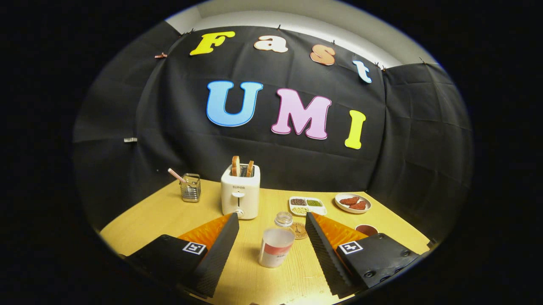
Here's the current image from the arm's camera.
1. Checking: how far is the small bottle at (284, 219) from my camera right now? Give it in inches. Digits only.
8.0
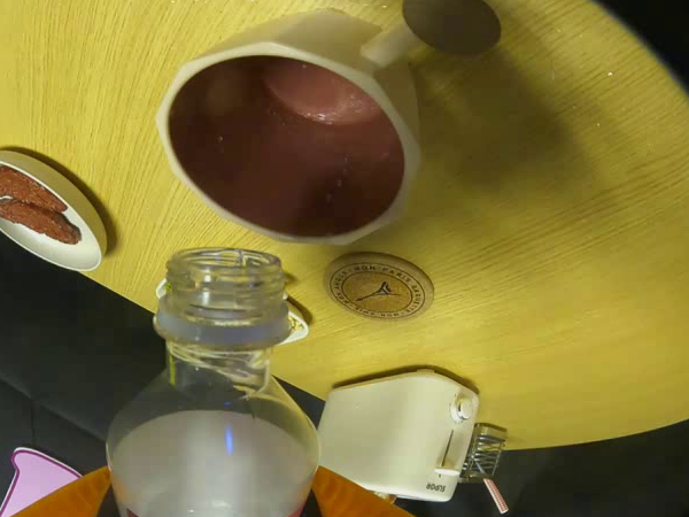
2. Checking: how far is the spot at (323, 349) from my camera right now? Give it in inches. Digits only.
18.2
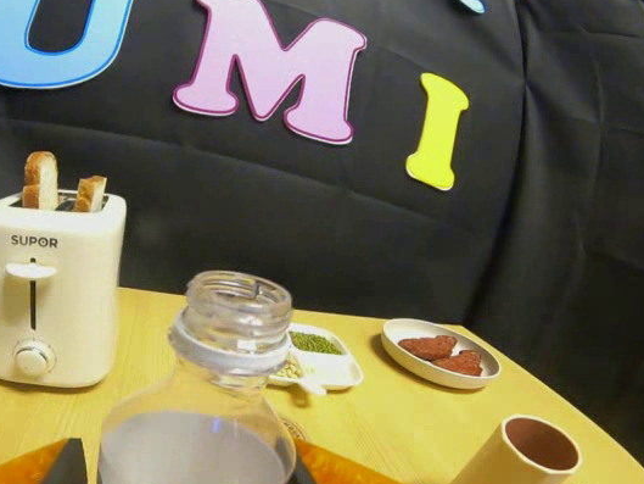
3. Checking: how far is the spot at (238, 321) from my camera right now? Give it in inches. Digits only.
3.6
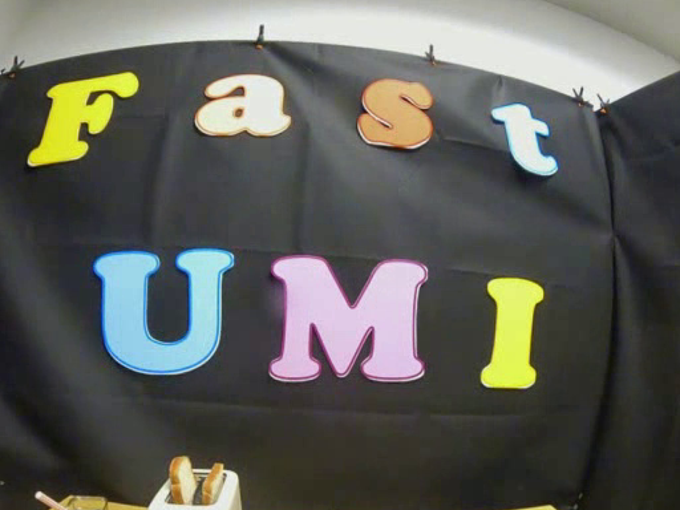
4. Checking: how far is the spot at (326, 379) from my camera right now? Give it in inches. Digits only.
34.8
